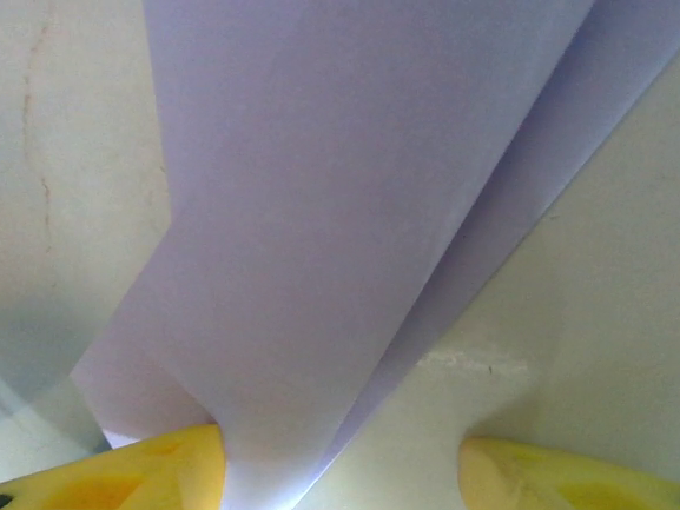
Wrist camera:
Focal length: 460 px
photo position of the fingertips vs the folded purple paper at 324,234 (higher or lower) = Lower.
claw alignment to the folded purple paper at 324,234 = Left 0 cm and up 4 cm.
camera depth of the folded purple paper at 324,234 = 8 cm.
